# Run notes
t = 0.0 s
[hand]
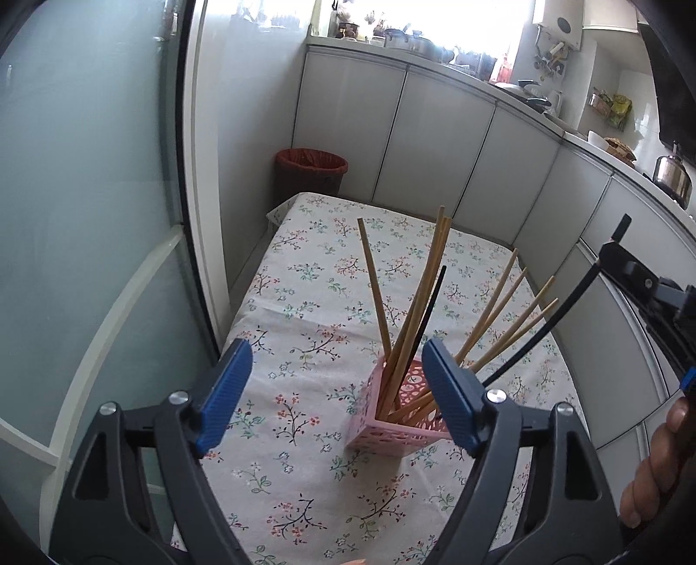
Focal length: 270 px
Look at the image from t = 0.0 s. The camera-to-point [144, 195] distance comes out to 0.185 m.
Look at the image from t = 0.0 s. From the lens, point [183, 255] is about 0.271 m away.
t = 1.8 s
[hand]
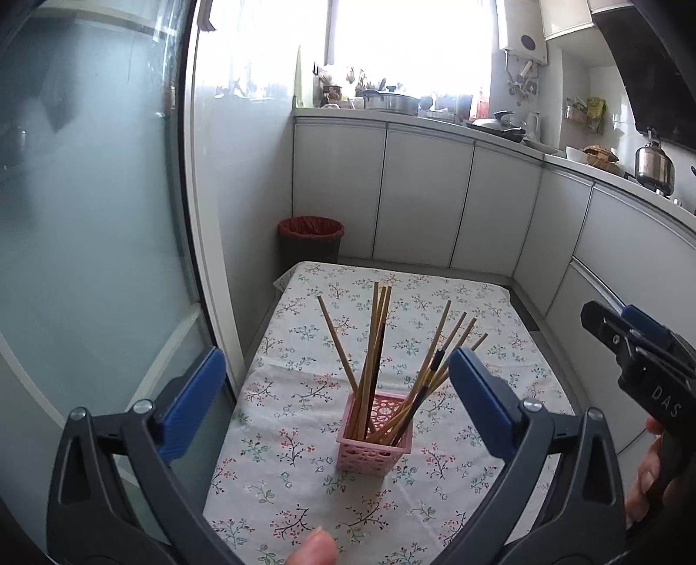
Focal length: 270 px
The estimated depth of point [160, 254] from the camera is 0.262 m.
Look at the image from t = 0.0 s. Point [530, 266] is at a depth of 1.032 m.
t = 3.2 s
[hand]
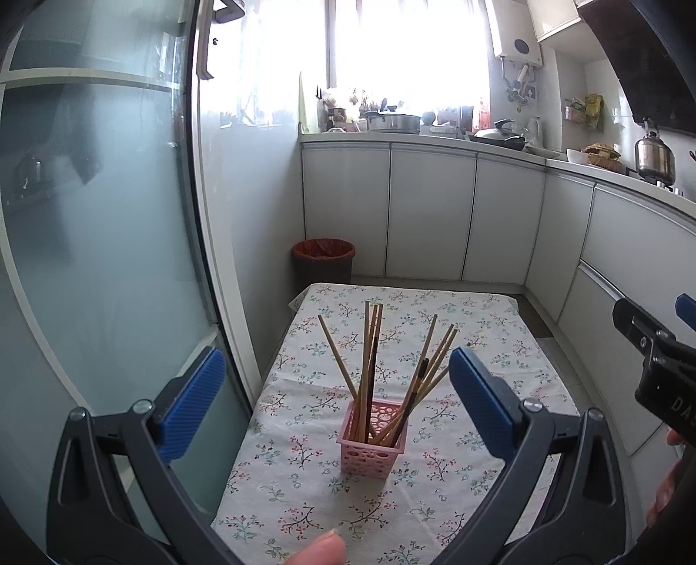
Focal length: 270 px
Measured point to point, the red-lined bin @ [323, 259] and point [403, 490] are 0.824 m apart.
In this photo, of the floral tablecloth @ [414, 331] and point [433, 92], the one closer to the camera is the floral tablecloth @ [414, 331].
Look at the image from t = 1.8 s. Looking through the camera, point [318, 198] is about 1.172 m away.
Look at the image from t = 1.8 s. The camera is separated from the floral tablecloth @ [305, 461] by 0.285 m.
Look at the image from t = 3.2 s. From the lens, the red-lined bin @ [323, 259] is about 1.000 m away.
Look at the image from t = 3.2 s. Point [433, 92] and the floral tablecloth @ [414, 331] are 1.606 m apart.
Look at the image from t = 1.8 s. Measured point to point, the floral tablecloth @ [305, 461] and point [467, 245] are 1.199 m apart.
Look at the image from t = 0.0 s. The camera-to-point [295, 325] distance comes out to 0.345 m.
